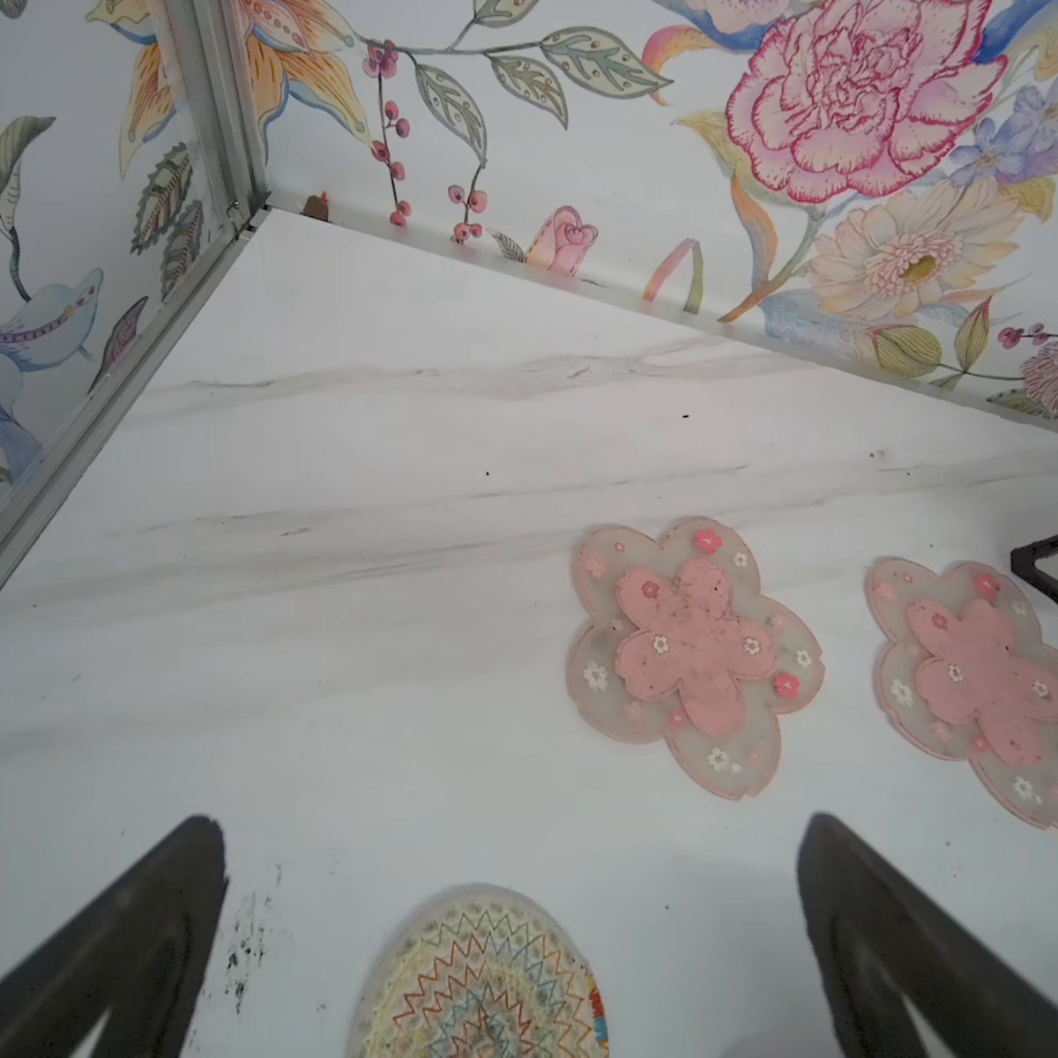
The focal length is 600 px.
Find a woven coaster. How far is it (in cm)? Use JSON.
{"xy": [481, 982], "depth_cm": 24.9}
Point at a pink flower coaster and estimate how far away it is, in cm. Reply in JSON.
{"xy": [693, 659], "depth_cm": 33.8}
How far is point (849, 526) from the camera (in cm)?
40.7
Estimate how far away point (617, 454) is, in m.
0.406
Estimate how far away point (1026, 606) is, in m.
0.395
